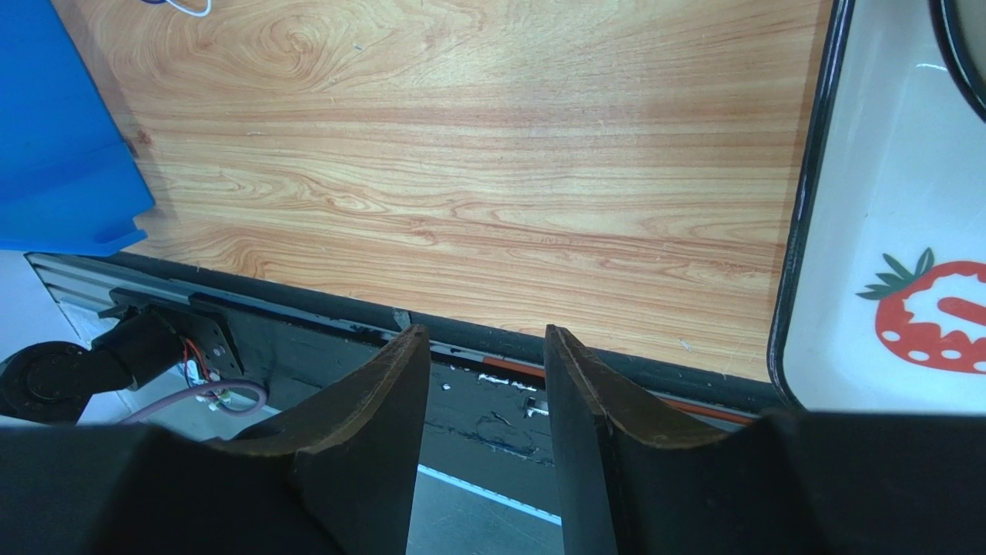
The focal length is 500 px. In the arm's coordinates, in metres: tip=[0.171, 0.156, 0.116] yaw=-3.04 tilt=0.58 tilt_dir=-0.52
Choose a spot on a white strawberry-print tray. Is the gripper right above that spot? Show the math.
White strawberry-print tray: at (878, 341)
Spot straight below the gripper: (594, 205)
Error right in the picture ≈ 0.120 m
Error up in the picture ≈ -0.033 m
Picture right, in the arm's axes = (cos(yaw), sin(yaw)) = (cos(-3.04), sin(-3.04)) = (-0.995, -0.101)
Picture up, in the arm's axes = (-sin(yaw), cos(yaw)) = (0.101, -0.995)
Move = error right × picture right + error up × picture up = 0.120 × (-0.995, -0.101) + (-0.033) × (0.101, -0.995) = (-0.123, 0.021) m
Goal = tip + move = (0.171, 0.156) + (-0.123, 0.021) = (0.048, 0.177) m
Distance to move = √((-0.123)² + 0.021²) = 0.125 m
Lined up (within 0.02 m)? 0.125 ≥ 0.02, so no
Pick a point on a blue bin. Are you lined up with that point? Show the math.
Blue bin: at (73, 187)
Spot straight below the gripper: (594, 205)
Error right in the picture ≈ -0.375 m
Error up in the picture ≈ -0.039 m (as if seen from straight overhead; perspective puts the point's pixel above the landing spot)
Picture right, in the arm's axes = (cos(yaw), sin(yaw)) = (cos(-3.04), sin(-3.04)) = (-0.995, -0.101)
Picture up, in the arm's axes = (-sin(yaw), cos(yaw)) = (0.101, -0.995)
Move = error right × picture right + error up × picture up = -0.375 × (-0.995, -0.101) + (-0.039) × (0.101, -0.995) = (0.369, 0.077) m
Goal = tip + move = (0.171, 0.156) + (0.369, 0.077) = (0.540, 0.233) m
Distance to move = √(0.369² + 0.077²) = 0.377 m
Lined up (within 0.02 m)? 0.377 ≥ 0.02, so no
